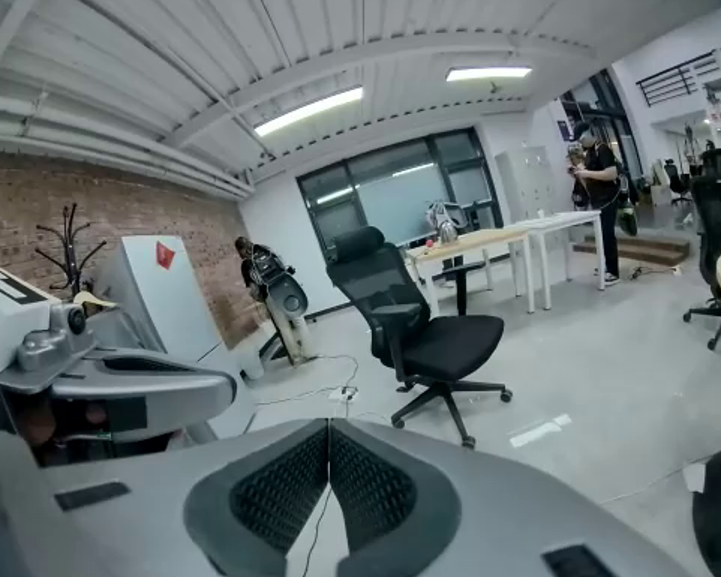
viewer distance to the point at (411, 394): 137.7 centimetres
the point at (385, 453) z distance from camera: 6.6 centimetres
lens-to-point at (132, 423) distance: 6.6 centimetres
the point at (311, 179) compared to the point at (149, 432), nearer: the point at (149, 432)
